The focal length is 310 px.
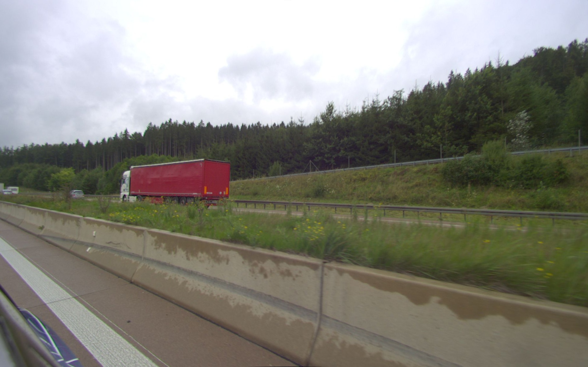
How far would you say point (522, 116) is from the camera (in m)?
29.7

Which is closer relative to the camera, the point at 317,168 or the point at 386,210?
the point at 386,210

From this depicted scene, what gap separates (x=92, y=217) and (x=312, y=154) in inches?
1502

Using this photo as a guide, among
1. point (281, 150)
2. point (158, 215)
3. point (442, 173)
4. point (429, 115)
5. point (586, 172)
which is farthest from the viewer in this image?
point (281, 150)

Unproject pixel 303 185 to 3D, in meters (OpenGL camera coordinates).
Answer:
(1.65, -0.34, -34.81)

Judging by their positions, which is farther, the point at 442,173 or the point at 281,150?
the point at 281,150

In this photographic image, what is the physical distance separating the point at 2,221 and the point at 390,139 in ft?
120

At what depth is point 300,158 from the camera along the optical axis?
46.0m

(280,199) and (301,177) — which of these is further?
(301,177)

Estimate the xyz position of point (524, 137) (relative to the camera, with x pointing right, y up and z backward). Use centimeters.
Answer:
(2245, 417, -2918)

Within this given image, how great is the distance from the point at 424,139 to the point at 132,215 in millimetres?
35474

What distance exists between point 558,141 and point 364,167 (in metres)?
21.1

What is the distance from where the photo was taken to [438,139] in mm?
33871

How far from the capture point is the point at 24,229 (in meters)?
10.6

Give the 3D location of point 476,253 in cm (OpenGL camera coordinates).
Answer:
(127, -47, -208)

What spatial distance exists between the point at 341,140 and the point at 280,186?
12850 mm

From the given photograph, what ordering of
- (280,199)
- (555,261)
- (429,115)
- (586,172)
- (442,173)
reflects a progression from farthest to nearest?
(429,115), (280,199), (442,173), (586,172), (555,261)

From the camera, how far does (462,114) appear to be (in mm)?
35651

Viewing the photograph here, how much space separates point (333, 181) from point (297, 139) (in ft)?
56.1

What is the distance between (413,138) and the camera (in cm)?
3791

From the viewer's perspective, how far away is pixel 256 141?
55.4m

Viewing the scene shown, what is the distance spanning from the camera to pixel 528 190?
2171 cm

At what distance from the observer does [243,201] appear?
24.2 m
